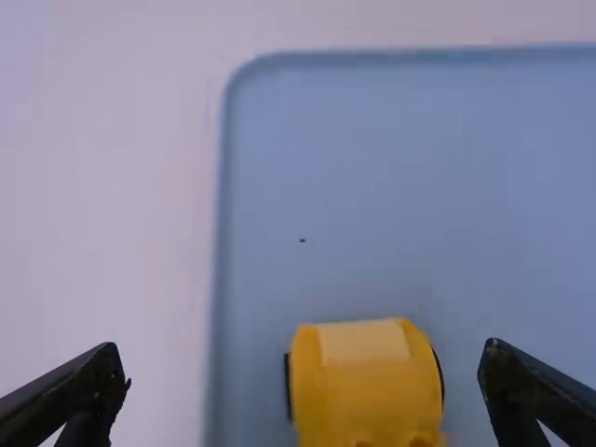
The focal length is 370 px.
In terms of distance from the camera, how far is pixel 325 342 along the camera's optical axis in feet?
0.469

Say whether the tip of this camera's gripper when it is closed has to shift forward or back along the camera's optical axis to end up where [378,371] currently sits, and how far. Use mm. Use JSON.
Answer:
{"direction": "forward", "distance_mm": 36}

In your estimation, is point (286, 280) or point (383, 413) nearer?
point (383, 413)

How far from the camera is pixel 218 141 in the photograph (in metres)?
0.222

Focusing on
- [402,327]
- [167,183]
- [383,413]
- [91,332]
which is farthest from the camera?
[167,183]

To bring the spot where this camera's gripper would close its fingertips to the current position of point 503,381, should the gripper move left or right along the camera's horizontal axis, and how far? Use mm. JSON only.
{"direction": "right", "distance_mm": 46}

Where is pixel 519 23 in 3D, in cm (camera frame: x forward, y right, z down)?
(25.2, 15.3, -14.2)

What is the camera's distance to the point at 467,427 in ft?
0.540

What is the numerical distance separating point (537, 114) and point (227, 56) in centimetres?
20.2

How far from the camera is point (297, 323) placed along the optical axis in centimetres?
18.1

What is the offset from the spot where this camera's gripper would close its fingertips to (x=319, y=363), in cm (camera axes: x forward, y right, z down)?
(4.1, 0.7, 1.6)

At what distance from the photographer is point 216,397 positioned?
0.172m

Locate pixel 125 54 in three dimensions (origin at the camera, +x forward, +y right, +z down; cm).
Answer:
(24.8, -11.9, -11.9)

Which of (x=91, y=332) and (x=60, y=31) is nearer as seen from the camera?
(x=91, y=332)

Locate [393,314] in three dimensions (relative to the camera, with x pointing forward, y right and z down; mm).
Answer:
(182, 47, 43)

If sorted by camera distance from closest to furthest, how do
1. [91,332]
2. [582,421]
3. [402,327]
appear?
[582,421] → [402,327] → [91,332]

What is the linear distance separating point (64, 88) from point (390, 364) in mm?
258

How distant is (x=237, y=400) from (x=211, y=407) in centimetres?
1.2

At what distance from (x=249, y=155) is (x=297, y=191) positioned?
3.7 cm

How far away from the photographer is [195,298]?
0.189 meters

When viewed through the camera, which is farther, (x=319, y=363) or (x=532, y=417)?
(x=319, y=363)

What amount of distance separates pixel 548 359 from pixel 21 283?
0.271 m

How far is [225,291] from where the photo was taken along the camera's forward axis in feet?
0.622

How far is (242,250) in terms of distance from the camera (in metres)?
0.195

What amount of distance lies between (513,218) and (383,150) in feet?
0.266

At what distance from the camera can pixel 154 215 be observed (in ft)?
0.674

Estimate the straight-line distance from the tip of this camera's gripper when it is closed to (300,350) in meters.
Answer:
0.054
